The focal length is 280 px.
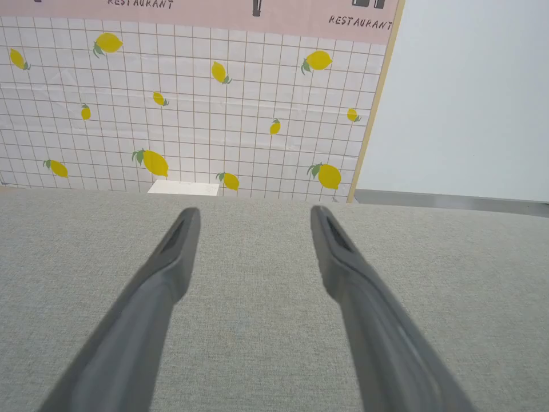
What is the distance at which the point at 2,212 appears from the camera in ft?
1.171

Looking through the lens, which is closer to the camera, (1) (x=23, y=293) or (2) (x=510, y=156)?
(1) (x=23, y=293)

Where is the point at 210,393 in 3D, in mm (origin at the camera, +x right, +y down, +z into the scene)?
(-45, 133, 196)

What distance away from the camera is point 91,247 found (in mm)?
307

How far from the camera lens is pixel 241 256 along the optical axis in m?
0.325

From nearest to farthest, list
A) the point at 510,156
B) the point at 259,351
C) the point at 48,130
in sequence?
the point at 259,351 → the point at 48,130 → the point at 510,156

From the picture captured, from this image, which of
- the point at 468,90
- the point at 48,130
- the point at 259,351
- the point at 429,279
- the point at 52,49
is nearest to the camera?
the point at 259,351

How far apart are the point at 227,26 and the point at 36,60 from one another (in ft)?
1.899

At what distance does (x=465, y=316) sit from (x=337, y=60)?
0.744m

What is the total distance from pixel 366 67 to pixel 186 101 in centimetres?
54.7

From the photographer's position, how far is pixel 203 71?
0.793 meters

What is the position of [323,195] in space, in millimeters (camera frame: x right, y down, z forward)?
(172, -40, 1029)

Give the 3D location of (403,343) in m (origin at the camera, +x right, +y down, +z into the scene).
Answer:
(0.032, 0.035, 0.075)

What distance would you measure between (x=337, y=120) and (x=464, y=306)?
0.705 meters

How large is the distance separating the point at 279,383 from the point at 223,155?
2.621ft

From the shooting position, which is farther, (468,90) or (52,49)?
(468,90)

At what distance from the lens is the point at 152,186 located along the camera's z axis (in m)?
0.966

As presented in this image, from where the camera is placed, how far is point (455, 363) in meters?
0.246

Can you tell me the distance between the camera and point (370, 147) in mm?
1125

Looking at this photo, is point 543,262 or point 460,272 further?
point 543,262

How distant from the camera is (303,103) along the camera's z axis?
86.7 cm

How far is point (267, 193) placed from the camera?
1.002 meters

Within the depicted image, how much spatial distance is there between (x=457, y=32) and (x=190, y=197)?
3.408ft
